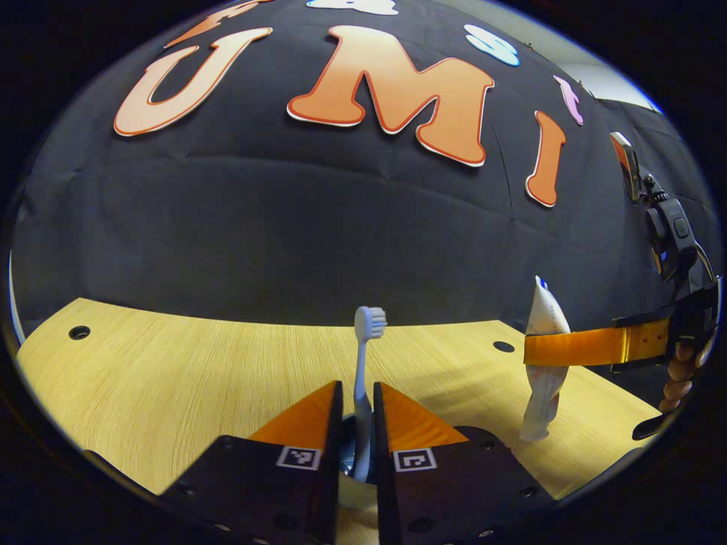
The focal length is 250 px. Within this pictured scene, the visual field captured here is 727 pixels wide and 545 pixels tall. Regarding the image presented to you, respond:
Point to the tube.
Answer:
(544,318)

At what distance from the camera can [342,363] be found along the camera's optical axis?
35.8 centimetres

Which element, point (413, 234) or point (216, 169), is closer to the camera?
point (216, 169)

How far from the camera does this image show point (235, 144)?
0.951 feet

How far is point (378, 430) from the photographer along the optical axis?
0.277 feet

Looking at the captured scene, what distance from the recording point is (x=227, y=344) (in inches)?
13.10

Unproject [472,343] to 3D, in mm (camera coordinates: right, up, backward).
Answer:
(244, -177, -478)

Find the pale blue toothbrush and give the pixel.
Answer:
[369, 324]

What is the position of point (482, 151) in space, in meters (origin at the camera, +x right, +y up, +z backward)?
(0.249, 0.289, -0.406)

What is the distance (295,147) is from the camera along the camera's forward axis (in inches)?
12.73

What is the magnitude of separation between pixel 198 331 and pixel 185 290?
8.6 cm

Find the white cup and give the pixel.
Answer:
(348, 464)

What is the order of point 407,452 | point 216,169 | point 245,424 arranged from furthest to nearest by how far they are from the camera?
point 216,169
point 245,424
point 407,452

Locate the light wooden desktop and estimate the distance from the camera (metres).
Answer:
(180, 362), 0.249 metres

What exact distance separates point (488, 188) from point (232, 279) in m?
0.543

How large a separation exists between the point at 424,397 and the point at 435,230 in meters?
0.341

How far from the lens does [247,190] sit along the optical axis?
32.5 centimetres

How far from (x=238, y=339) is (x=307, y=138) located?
387 millimetres

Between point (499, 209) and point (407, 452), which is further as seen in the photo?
point (499, 209)

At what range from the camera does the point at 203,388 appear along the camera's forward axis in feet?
0.723

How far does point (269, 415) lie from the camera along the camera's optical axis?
0.706 ft
